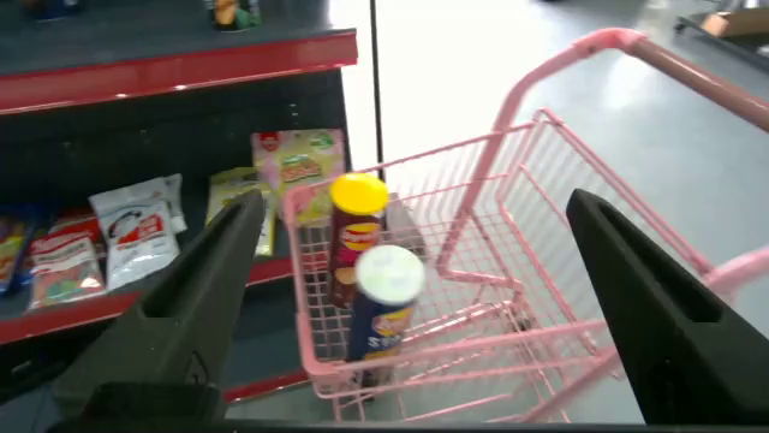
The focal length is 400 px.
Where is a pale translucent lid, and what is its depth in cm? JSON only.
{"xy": [388, 266], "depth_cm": 37.5}
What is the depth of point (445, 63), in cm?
243.7
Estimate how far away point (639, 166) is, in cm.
174.4
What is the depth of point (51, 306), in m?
0.707
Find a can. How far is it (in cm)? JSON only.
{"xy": [358, 190], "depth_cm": 45.0}
